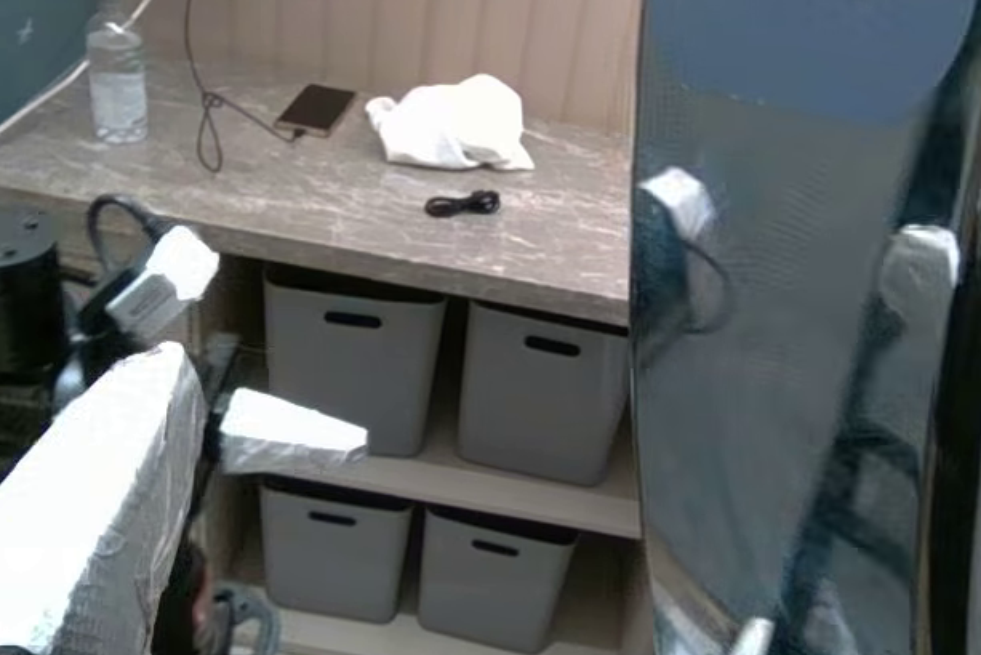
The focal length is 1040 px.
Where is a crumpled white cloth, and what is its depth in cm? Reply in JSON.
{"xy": [453, 127], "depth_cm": 145.1}
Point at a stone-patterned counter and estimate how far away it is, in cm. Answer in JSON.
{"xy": [370, 213], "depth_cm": 132.2}
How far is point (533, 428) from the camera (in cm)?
151.6
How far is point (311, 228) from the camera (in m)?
1.276
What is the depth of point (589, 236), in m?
1.358
